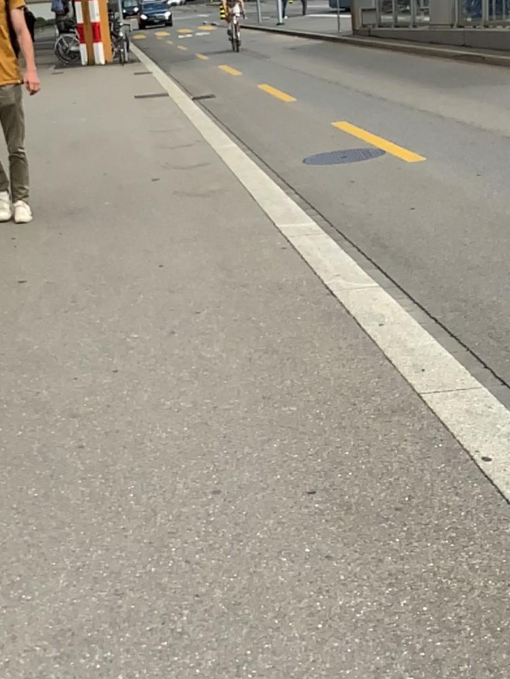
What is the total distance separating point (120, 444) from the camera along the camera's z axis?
11.7 ft

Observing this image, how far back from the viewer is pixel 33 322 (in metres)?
4.93

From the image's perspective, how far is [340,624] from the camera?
8.24 ft

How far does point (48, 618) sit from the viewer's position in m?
2.59

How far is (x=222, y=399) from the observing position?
12.9 feet

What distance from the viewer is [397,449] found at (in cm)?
343

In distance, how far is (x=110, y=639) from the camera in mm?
2492

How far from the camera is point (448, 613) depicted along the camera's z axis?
2531 millimetres

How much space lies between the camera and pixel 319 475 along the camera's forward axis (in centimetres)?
328
